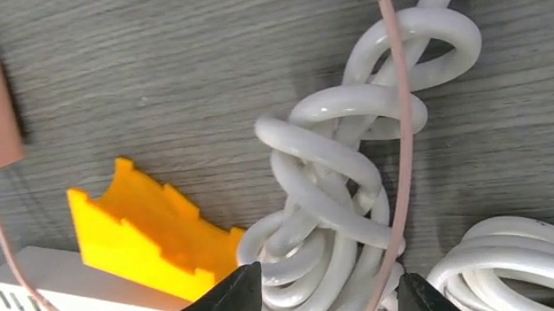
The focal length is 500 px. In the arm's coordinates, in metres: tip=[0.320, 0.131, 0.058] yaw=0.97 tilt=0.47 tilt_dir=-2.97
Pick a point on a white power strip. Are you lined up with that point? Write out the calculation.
White power strip: at (107, 303)
Where the gripper would land: (342, 258)
Error right in the image ≈ -0.116 m
Error up in the image ≈ -0.058 m
Image right, in the arm's axes = (cos(yaw), sin(yaw)) = (cos(0.97), sin(0.97)) = (0.565, 0.825)
Image up, in the arm's axes = (-sin(yaw), cos(yaw)) = (-0.825, 0.565)
Move = error right · image right + error up · image up = -0.116 · (0.565, 0.825) + (-0.058) · (-0.825, 0.565) = (-0.018, -0.128) m
Goal = tip + move = (0.320, 0.131) + (-0.018, -0.128) = (0.302, 0.003) m
Distance to move = √((-0.018)² + (-0.128)²) = 0.129 m
Lined up (within 0.02 m)? 0.129 ≥ 0.02, so no
